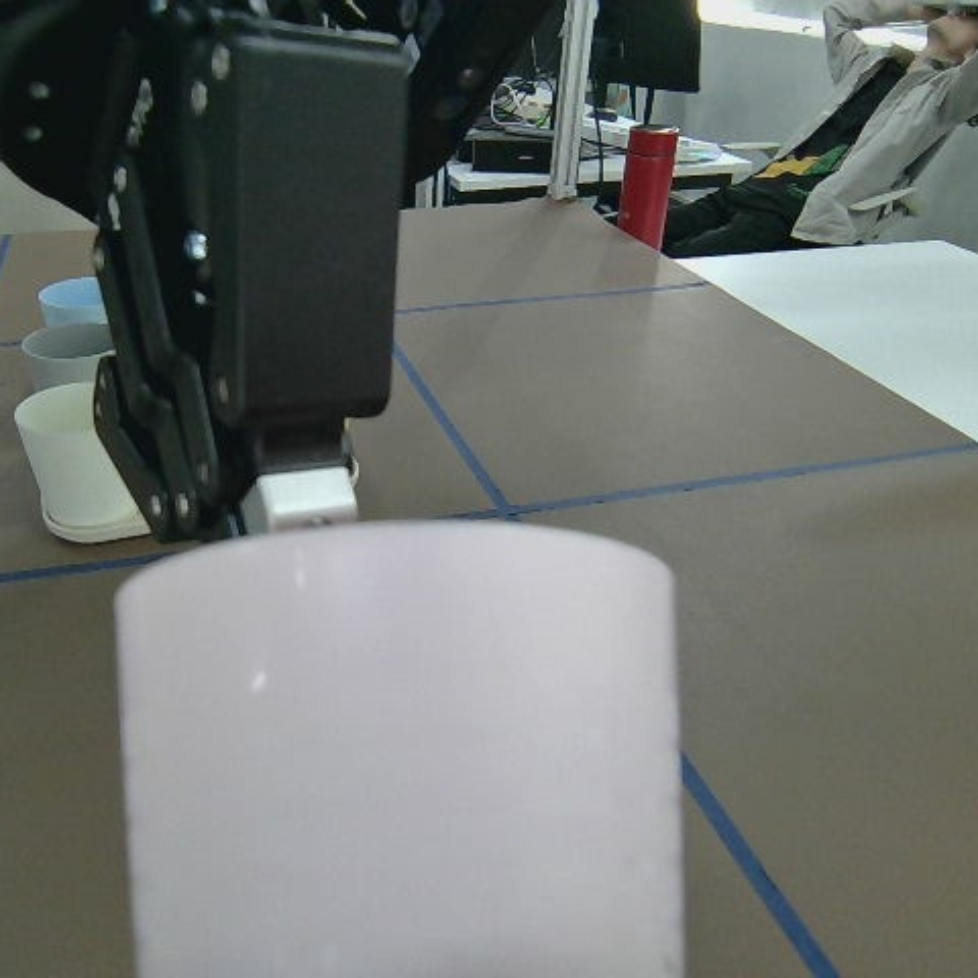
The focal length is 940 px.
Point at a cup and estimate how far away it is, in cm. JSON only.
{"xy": [400, 732], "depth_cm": 12.0}
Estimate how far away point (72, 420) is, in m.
0.629
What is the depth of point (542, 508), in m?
0.662
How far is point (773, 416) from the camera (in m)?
0.784
